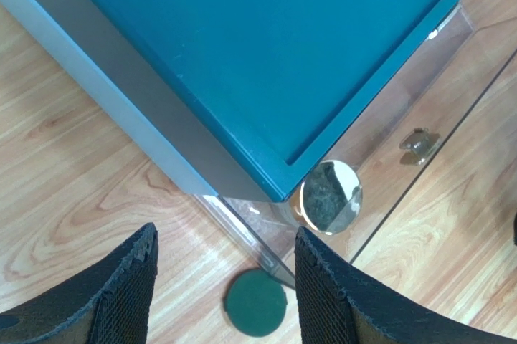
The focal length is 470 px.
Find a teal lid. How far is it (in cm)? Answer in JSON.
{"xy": [276, 10], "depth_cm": 20.8}
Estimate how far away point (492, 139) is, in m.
0.474
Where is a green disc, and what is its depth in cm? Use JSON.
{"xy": [254, 300], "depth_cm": 37.3}
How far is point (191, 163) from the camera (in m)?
0.265
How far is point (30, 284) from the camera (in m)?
0.320
